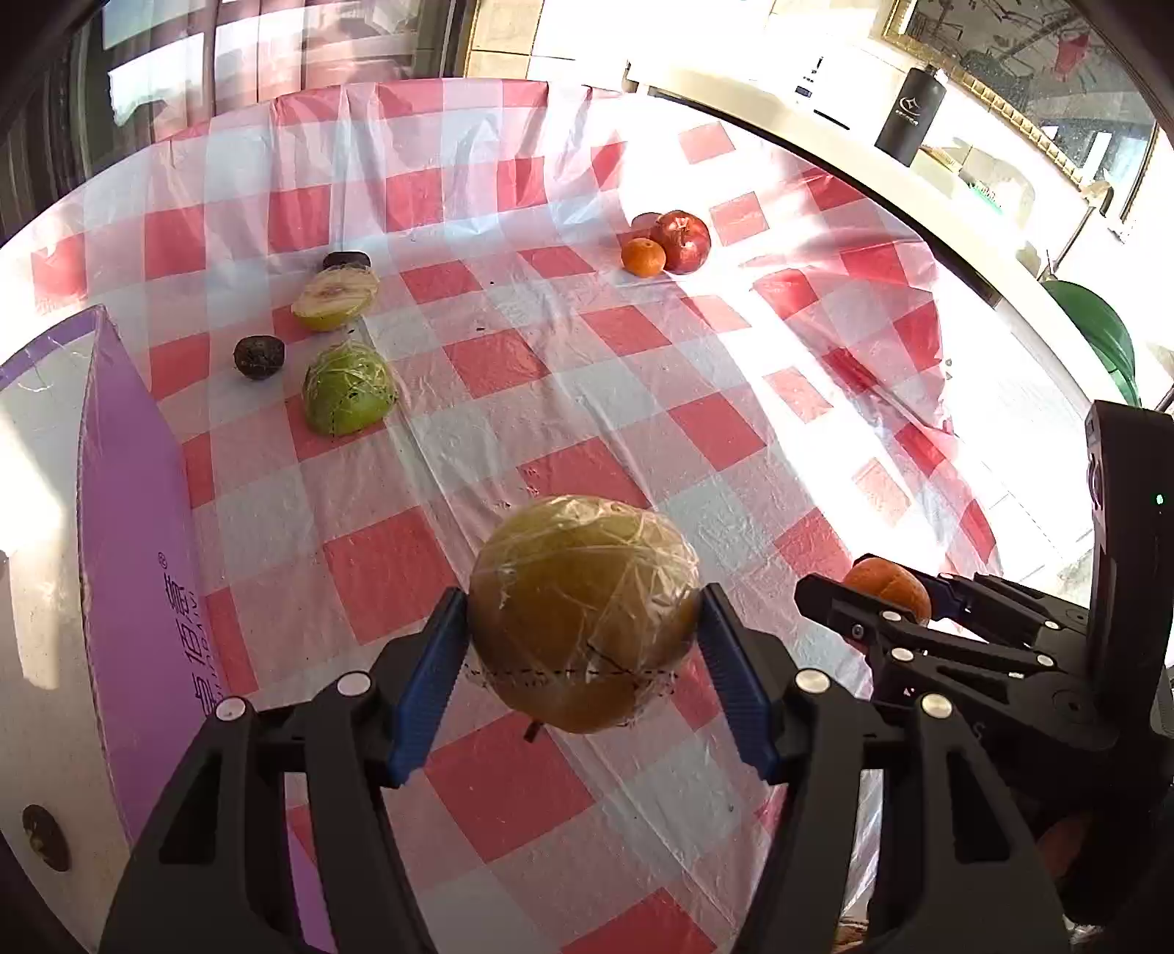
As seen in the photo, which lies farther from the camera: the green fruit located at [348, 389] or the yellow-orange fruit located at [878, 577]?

The green fruit

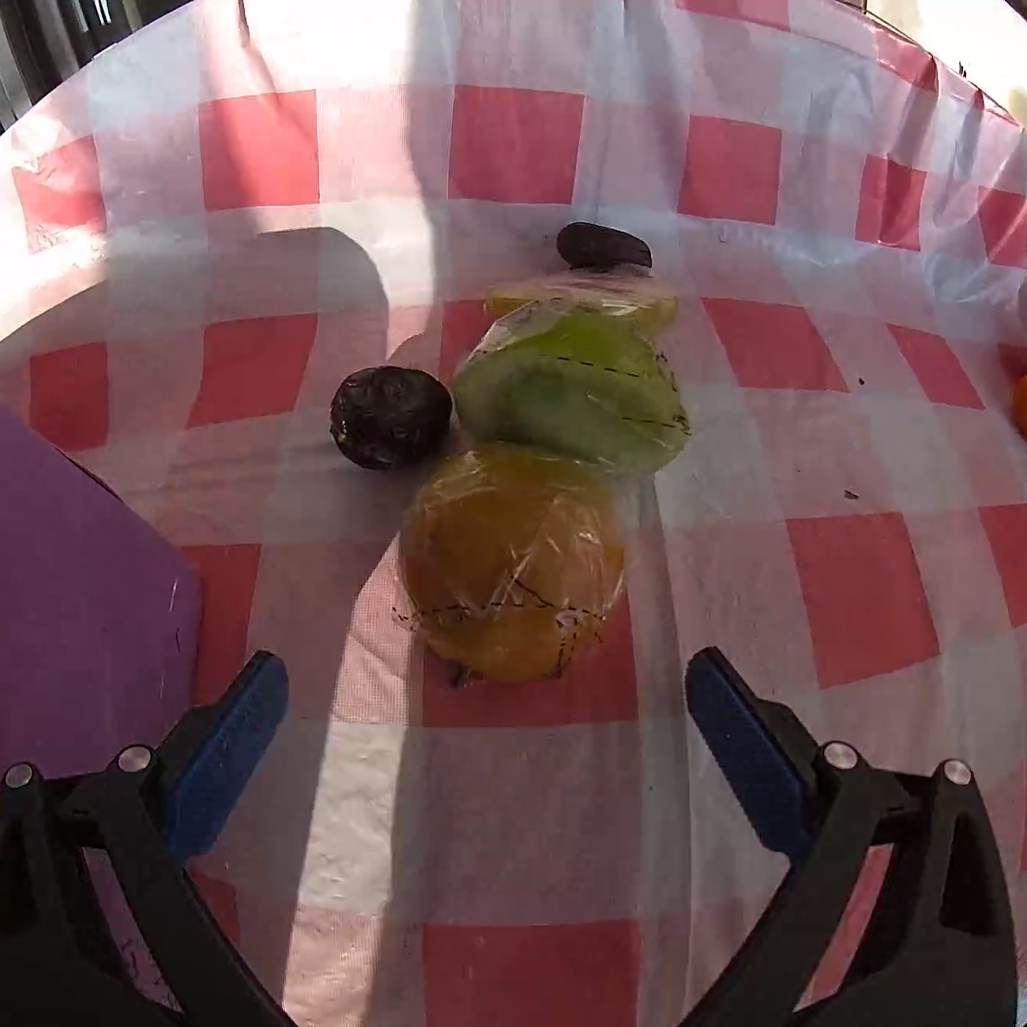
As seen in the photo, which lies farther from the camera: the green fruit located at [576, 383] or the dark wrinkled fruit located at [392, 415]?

The dark wrinkled fruit

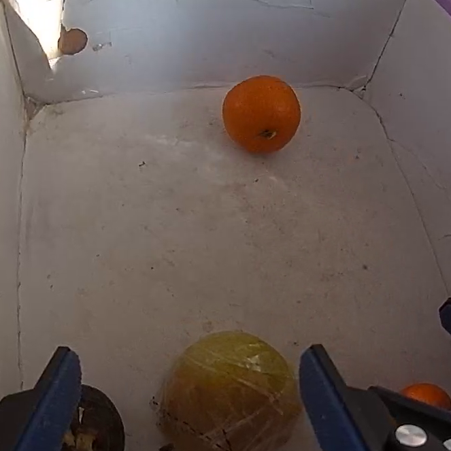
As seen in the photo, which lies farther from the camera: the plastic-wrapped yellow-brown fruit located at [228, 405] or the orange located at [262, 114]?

The orange

